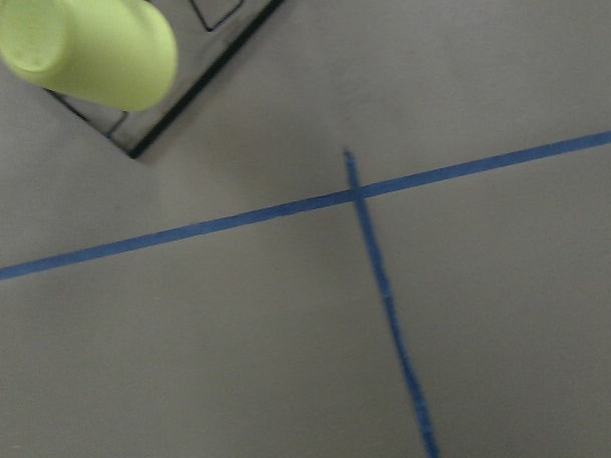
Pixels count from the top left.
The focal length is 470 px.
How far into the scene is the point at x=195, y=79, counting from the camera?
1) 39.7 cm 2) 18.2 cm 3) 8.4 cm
1)
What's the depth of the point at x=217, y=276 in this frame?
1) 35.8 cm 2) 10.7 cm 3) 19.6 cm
1)
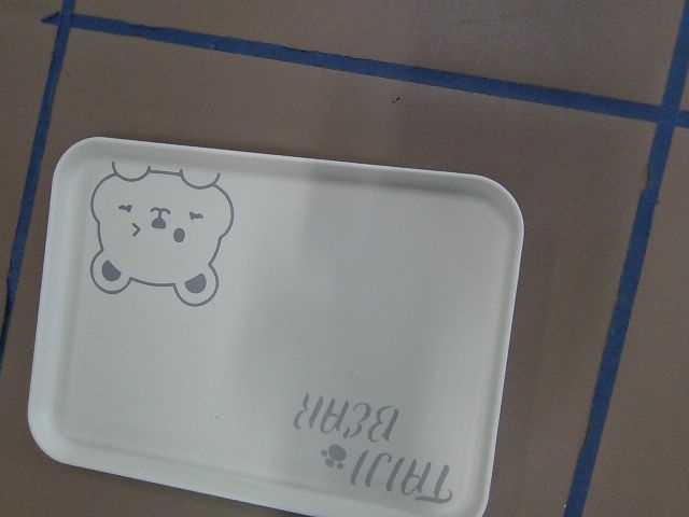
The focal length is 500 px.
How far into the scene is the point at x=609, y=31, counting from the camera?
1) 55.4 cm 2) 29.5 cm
2)
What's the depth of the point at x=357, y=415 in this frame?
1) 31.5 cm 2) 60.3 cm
1)
